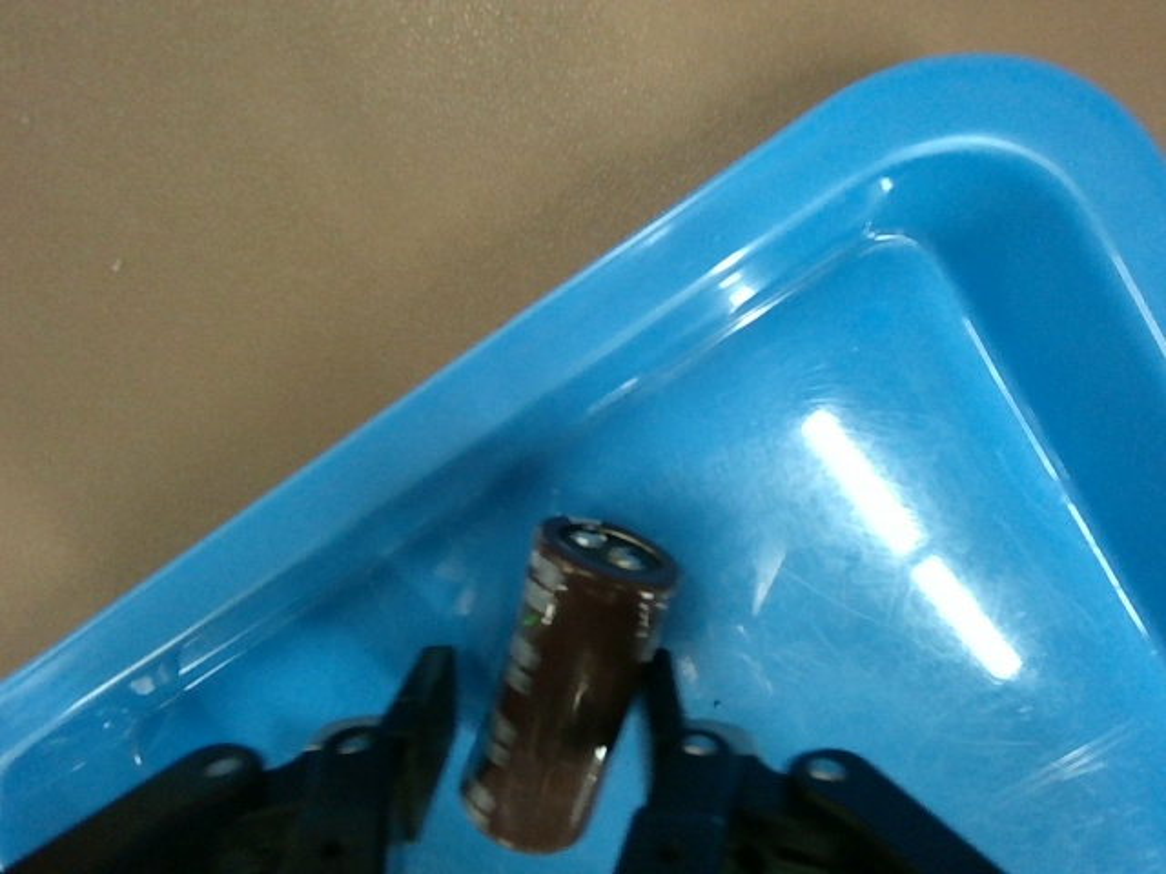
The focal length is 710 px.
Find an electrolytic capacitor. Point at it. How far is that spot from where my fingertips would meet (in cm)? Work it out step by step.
Where the fingertips would meet: pixel (544, 711), depth ≈ 16.4 cm
Electrolytic capacitor: pixel (569, 683), depth ≈ 12.7 cm
Ahead = object depth - fingertip depth = 12.7 - 16.4 = -3.7 cm
Right of the fingertips ≈ 0.7 cm
Down from the fingertips ≈ -1.9 cm
Distance = √(ahead² + right² + down²) = √((-3.7)² + 0.7² + (-1.9)²) = 4.2 cm
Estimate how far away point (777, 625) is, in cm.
15.5
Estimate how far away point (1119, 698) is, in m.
0.154
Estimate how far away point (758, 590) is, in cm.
15.3
